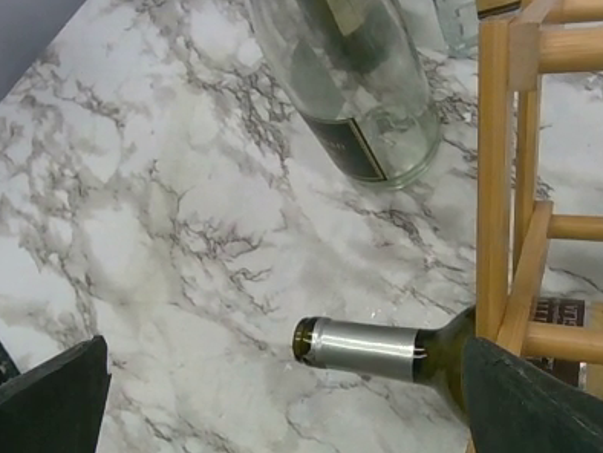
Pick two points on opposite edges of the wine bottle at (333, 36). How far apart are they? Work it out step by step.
Physical span ≈ 7.7 cm
Edge pixels: (267, 60), (399, 13)
Span in the image = √((399 - 267)² + (60 - 13)²) = 140 px
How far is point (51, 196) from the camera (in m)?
0.59
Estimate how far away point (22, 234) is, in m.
0.58
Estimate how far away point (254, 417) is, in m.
0.43
